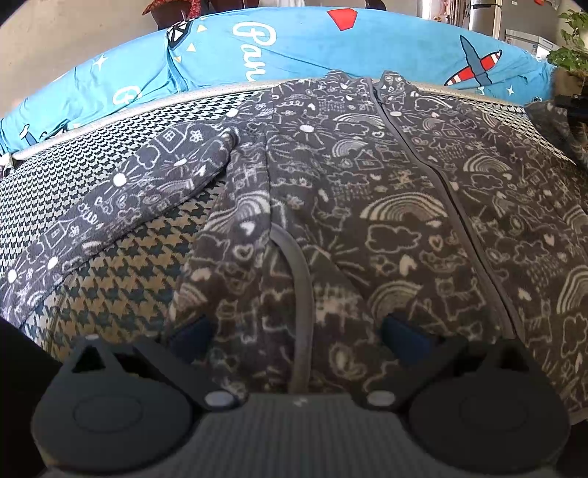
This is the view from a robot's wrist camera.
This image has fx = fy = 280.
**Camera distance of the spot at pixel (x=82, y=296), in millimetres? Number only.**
165

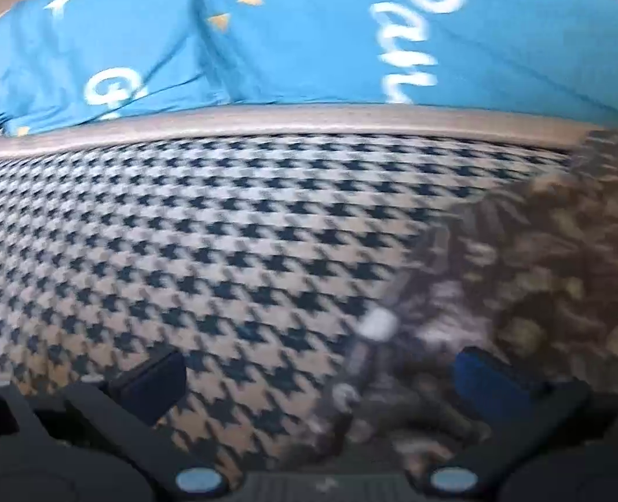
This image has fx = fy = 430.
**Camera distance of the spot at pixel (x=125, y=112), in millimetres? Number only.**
389

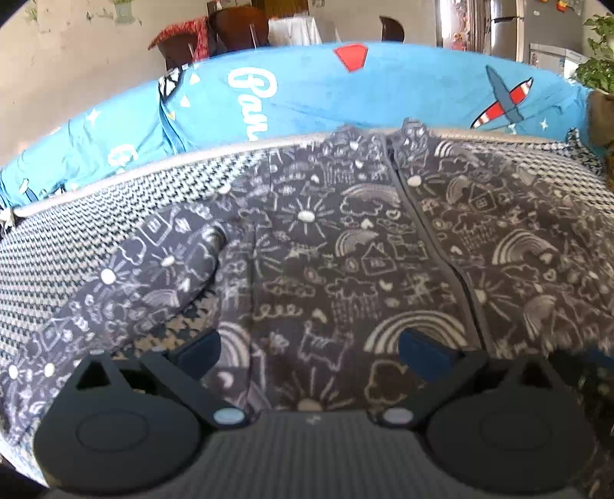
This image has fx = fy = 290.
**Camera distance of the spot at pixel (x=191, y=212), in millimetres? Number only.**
272

